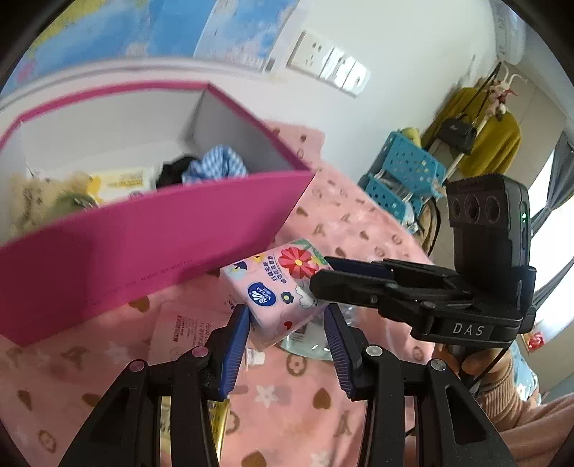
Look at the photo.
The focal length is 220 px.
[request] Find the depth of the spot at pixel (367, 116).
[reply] 54.6 centimetres.
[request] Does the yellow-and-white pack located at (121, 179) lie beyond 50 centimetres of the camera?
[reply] Nope.
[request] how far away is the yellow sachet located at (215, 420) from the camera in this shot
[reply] 10.2 centimetres.
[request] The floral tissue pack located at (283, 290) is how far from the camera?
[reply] 13.2 centimetres.
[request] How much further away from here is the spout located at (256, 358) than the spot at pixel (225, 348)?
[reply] 7.5 centimetres.
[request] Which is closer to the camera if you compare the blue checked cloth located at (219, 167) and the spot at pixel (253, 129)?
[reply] The blue checked cloth located at (219, 167).
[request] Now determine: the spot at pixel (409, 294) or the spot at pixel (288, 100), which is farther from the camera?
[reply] The spot at pixel (288, 100).
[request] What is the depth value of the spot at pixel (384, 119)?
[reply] 59.9 centimetres.
